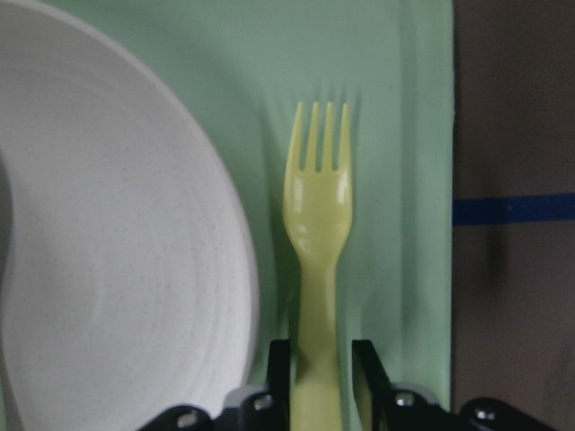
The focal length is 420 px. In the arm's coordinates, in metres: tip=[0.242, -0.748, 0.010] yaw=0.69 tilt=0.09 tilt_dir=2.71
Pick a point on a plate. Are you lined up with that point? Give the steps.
Plate: at (128, 316)
Spot straight below the gripper: (320, 367)
Error right in the image: about -0.074 m
Error up in the image: about 0.020 m
Image right, in the arm's axes = (cos(yaw), sin(yaw)) = (cos(0.69), sin(0.69)) = (0.771, 0.637)
Image up, in the arm's axes = (-sin(yaw), cos(yaw)) = (-0.637, 0.771)
Move = error right * image right + error up * image up = -0.074 * (0.771, 0.637) + 0.020 * (-0.637, 0.771) = (-0.070, -0.032) m
New position = tip + move = (0.242, -0.748) + (-0.070, -0.032) = (0.172, -0.780) m
Distance to move = sqrt((-0.070)^2 + (-0.032)^2) = 0.077 m
Lined up (within 0.02 m)? 0.077 >= 0.02, so no
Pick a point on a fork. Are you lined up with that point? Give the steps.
Fork: at (316, 186)
Spot straight below the gripper: (320, 367)
Error right in the image: about 0.000 m
Error up in the image: about 0.070 m
Image right, in the arm's axes = (cos(yaw), sin(yaw)) = (cos(0.69), sin(0.69)) = (0.771, 0.637)
Image up, in the arm's axes = (-sin(yaw), cos(yaw)) = (-0.637, 0.771)
Move = error right * image right + error up * image up = 0.000 * (0.771, 0.637) + 0.070 * (-0.637, 0.771) = (-0.045, 0.054) m
New position = tip + move = (0.242, -0.748) + (-0.045, 0.054) = (0.197, -0.694) m
Distance to move = sqrt((-0.045)^2 + 0.054^2) = 0.070 m
Lined up (within 0.02 m)? 0.070 >= 0.02, so no
